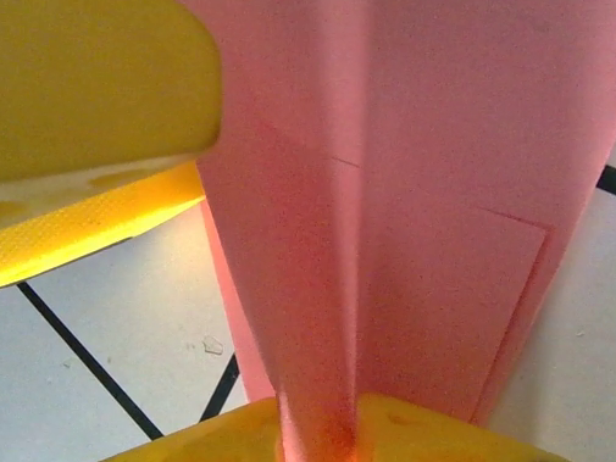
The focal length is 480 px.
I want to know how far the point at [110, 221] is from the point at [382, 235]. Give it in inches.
Around 2 inches.
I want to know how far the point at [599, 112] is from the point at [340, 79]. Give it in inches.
Around 2 inches.
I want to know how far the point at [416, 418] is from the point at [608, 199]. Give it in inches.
Around 2 inches.
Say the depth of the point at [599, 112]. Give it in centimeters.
8 centimeters or so.
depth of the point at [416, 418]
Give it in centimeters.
Estimated at 8 centimeters.
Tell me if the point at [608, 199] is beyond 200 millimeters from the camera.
No
